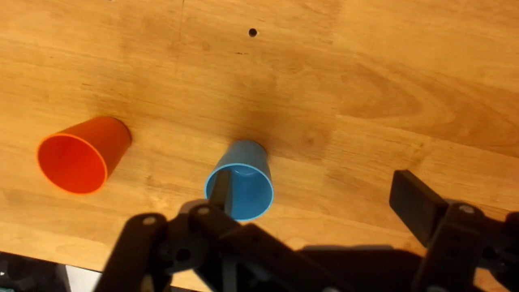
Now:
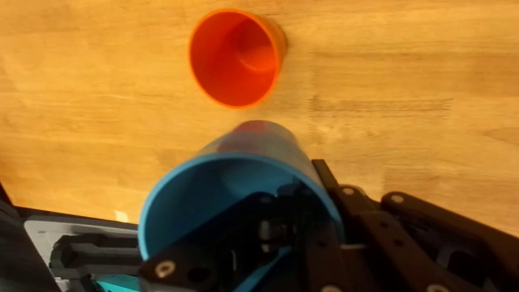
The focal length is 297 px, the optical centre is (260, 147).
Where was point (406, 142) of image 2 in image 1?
hidden
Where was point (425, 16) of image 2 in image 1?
[222, 147]
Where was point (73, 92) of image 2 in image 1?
out of view
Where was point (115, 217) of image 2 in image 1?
out of view
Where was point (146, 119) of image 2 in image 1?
out of view
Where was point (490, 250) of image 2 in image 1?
on the gripper
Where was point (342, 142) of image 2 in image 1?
[167, 209]
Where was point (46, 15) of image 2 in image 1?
out of view
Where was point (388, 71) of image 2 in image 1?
[199, 172]
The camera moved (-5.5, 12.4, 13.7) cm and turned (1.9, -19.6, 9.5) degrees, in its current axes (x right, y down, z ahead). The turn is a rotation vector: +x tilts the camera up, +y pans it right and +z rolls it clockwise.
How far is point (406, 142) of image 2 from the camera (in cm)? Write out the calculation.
Same point in image 1: hidden, so can't triangulate
Estimated depth ≈ 31.2 cm
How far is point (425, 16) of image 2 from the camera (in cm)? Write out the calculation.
Same point in image 1: (222, 147)
Lens distortion: small
With the camera's turn undone = (222, 147) rotated by (-1.9, 19.6, -9.5) degrees = (326, 155)
Parallax in y = 155 - 16 = 139 px
Pixels from centre = 155 - 147 = 8 px
Depth = (focal length · move down - pixels from centre · move ahead) / parallax = (297 · 12.4 - 8 · 13.7) / 139 = (3682.8 - 109.6) / 139 = 3573.2 / 139 = 25.7 cm
